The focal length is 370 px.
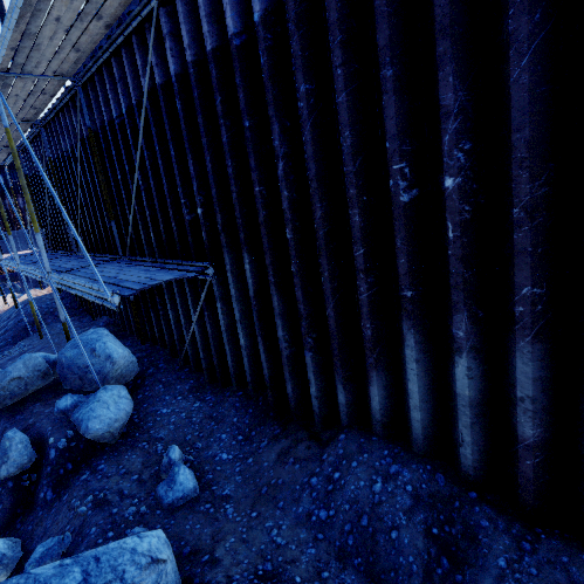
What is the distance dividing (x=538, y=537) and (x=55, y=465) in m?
6.32

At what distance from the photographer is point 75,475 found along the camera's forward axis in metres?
5.79

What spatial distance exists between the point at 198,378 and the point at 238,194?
163 inches

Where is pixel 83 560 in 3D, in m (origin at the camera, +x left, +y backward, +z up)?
(1.78, -3.31, -2.27)

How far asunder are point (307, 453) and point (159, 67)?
599cm

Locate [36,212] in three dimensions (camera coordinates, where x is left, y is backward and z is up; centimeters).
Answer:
(976, -1400, 308)

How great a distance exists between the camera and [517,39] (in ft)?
7.94

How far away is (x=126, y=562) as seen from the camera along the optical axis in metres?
3.29

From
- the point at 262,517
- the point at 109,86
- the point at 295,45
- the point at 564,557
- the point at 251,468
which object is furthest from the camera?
the point at 109,86

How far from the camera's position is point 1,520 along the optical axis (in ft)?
19.1

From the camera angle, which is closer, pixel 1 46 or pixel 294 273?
pixel 294 273

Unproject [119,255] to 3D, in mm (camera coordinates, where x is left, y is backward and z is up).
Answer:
(4034, -8677, 874)

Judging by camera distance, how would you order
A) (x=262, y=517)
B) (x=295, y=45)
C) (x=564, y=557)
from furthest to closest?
(x=262, y=517) > (x=295, y=45) > (x=564, y=557)

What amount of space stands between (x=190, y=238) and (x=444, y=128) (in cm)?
454

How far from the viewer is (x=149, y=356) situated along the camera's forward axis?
28.0ft

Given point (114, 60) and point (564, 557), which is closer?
point (564, 557)

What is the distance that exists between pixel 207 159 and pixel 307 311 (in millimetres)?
2649

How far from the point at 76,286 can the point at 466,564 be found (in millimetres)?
6359

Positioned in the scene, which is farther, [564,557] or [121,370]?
[121,370]

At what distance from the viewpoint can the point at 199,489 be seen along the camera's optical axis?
5016mm

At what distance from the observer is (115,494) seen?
16.9 feet

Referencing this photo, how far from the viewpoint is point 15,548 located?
5.26 meters

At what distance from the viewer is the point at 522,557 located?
10.7 feet
